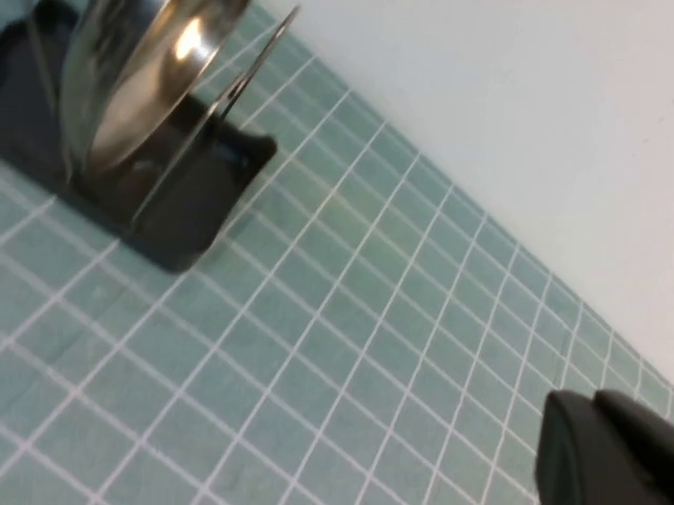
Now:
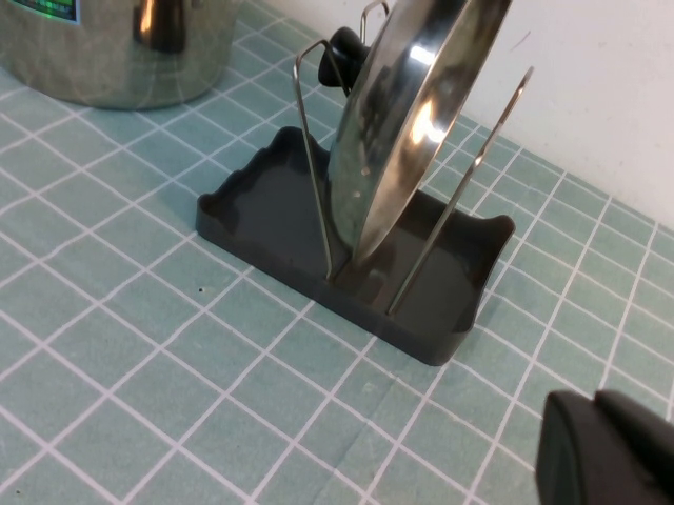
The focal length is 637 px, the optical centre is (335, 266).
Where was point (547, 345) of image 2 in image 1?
[286, 262]
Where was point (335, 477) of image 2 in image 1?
[46, 374]
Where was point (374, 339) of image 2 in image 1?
[115, 244]
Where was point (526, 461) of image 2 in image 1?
[239, 364]
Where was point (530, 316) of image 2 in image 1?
[278, 232]
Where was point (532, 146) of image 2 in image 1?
[326, 56]
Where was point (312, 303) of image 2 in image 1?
[51, 202]
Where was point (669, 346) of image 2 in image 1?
[394, 270]
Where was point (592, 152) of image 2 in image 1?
[376, 76]
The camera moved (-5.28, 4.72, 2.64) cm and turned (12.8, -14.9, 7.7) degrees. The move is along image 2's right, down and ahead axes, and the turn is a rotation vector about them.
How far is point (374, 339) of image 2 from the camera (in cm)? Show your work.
Match in image 1: (115, 244)
Lens distortion: small
Corrected for the turn = (115, 244) rotated by (-12.8, 14.9, -7.7) degrees = (295, 404)
Parallax in x = 295 - 374 = -79 px
Pixels from centre = 295 - 335 = -40 px
Depth = (focal length * move right - pixels from centre * move ahead) / parallax = (637 * (-5.28) - (-40) * 2.64) / (-79) = (-3363.36 - (-105.6)) / (-79) = -3257.76 / (-79) = 41.2 cm
